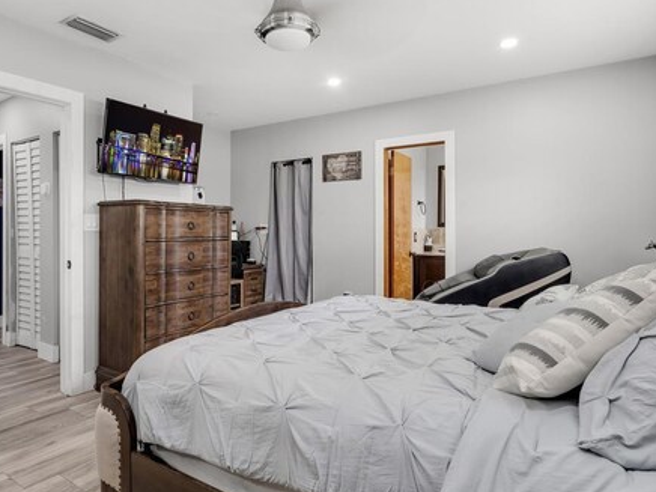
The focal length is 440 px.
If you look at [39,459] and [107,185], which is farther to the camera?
[107,185]

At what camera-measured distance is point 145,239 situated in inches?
117

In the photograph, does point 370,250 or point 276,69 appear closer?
point 276,69

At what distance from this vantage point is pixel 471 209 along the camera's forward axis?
446 centimetres

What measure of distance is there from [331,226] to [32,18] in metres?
3.54

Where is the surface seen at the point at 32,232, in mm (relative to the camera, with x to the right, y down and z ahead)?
(-2938, -134, 4008)

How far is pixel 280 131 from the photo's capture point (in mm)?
5583

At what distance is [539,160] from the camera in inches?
164

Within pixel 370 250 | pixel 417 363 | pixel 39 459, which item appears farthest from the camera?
pixel 370 250

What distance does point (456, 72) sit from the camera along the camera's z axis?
392cm

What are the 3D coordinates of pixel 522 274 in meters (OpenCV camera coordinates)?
(1.49, 0.21, 3.59)

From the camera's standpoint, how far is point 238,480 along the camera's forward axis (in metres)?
1.38

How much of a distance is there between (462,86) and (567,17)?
138 cm

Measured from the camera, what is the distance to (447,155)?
4.56 metres

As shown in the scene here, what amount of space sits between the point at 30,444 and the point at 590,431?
8.68ft

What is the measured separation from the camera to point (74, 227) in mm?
3007

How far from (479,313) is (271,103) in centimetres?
329

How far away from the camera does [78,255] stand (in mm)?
3024

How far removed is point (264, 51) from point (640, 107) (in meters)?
3.07

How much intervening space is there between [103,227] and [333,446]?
2.69 m

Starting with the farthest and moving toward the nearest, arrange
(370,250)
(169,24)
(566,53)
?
(370,250)
(566,53)
(169,24)

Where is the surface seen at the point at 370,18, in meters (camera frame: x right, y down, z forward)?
(0.27, -1.49, 2.85)

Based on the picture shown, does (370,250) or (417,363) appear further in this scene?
(370,250)
